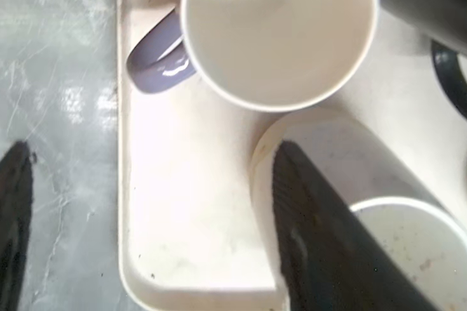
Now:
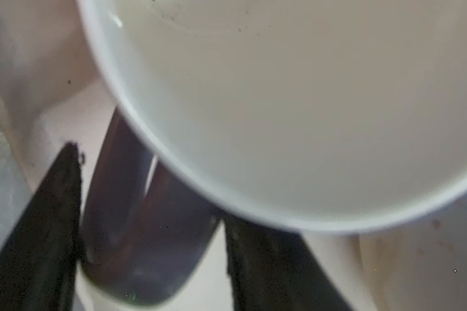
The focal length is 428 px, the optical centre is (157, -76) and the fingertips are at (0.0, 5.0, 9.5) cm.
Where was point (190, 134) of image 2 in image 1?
[200, 49]
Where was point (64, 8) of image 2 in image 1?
out of view
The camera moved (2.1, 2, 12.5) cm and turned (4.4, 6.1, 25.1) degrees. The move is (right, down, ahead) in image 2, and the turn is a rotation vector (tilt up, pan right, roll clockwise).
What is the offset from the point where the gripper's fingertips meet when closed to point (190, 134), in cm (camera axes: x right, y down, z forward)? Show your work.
Same point in image 1: (200, 49)
Lens distortion: small, but non-square pixels can throw off triangulation
Depth: about 7.0 cm
Right of the camera: about 0.5 cm
Down from the camera: about 3.2 cm
Offset = (right, down, depth) - fingertips = (0.5, 3.2, 7.0) - (0.0, 5.0, 9.5) = (0.5, -1.8, -2.5) cm
Between the fingers? no
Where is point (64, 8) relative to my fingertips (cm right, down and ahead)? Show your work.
Same point in image 1: out of view, so can't triangulate
Depth: about 14.3 cm
Right of the camera: about -3.1 cm
Down from the camera: about 2.6 cm
Offset = (right, down, depth) - fingertips = (-3.1, 2.6, 14.3) - (0.0, 5.0, 9.5) = (-3.1, -2.4, 4.8) cm
Between the fingers? no
